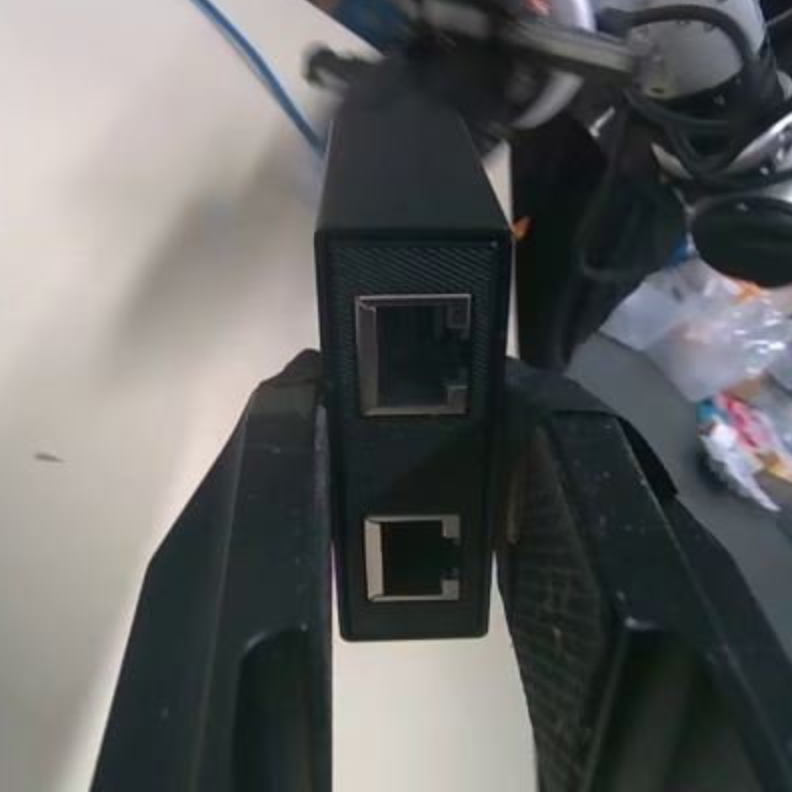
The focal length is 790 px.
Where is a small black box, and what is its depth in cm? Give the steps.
Pixel: (413, 243)
Endpoints: (323, 354), (505, 354)
Size in the image = 505 - 323 = 182 px
Actual size ≈ 1.9 cm
Depth = focal length · actual size / size in the image = 790 · 1.9 / 182 = 8.2 cm
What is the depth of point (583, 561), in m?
0.062
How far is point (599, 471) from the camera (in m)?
0.068
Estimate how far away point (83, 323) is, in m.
0.261
